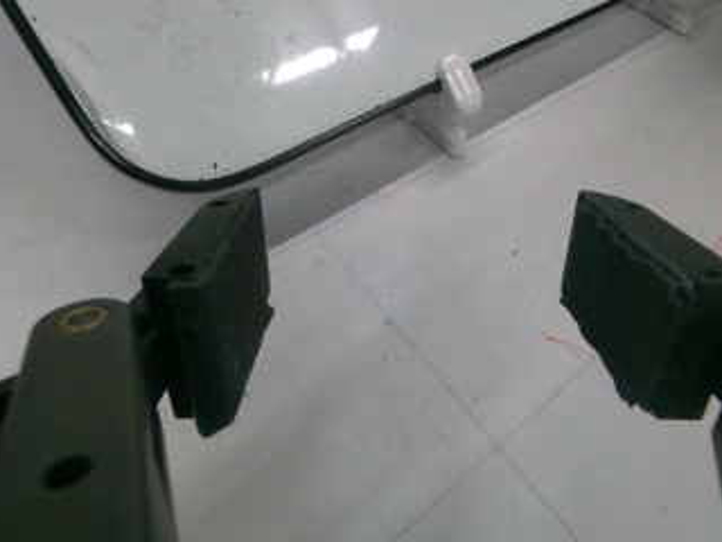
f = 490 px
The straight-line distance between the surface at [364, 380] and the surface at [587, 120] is 0.16 m.
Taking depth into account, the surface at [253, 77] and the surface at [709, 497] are 0.18 m apart.
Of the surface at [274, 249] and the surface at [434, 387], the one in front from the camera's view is the surface at [434, 387].
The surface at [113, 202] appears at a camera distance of 0.18 m.
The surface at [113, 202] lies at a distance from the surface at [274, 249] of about 0.06 m.
